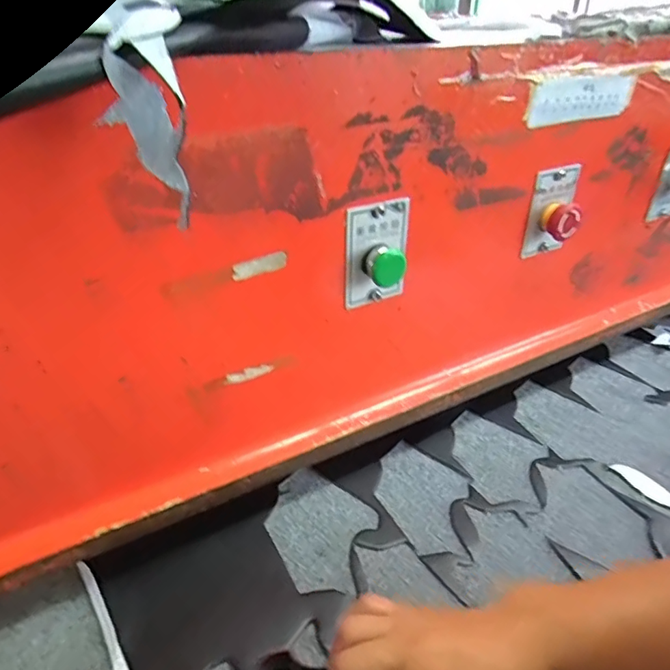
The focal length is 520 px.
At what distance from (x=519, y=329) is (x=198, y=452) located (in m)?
0.471

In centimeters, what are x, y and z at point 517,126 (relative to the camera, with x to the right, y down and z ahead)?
(15.8, -18.1, 44.9)

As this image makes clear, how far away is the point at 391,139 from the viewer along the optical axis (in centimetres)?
39.3

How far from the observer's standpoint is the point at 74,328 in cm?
34.5

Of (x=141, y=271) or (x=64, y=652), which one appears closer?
(x=141, y=271)

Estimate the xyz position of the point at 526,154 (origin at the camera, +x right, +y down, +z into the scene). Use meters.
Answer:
(0.175, -0.165, 0.473)

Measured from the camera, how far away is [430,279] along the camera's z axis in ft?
2.310

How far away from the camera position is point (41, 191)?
296 millimetres

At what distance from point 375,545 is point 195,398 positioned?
214 millimetres

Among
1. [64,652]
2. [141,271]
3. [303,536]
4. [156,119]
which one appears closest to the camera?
[156,119]

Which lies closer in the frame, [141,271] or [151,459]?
[141,271]

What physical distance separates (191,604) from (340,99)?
1.350ft

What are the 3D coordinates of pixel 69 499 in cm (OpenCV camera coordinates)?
(-20.3, 12.5, 39.5)

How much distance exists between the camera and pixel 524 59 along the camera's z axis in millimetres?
413

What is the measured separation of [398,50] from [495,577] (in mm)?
430

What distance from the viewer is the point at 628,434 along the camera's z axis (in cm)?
59.8

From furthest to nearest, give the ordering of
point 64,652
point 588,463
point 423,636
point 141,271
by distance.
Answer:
point 588,463, point 64,652, point 141,271, point 423,636

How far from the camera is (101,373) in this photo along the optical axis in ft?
1.209

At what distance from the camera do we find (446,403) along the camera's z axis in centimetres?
56.2

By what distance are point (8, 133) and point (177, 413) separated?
22.6 centimetres

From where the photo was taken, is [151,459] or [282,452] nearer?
[151,459]

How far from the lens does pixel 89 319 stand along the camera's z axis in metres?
0.348

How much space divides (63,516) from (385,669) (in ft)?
0.864
